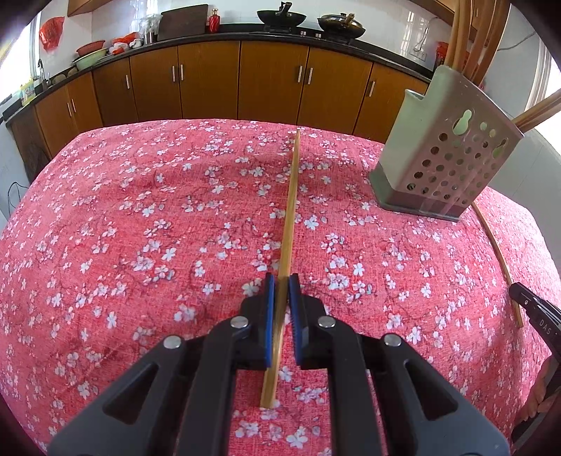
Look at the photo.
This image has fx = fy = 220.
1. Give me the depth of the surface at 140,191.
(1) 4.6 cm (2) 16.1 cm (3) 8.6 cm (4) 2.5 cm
2
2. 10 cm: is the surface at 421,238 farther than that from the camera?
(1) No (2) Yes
2
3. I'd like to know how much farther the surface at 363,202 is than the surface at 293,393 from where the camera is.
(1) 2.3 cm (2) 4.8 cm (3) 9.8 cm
3
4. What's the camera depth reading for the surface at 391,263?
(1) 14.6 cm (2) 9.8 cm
1
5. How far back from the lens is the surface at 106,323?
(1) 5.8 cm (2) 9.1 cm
2
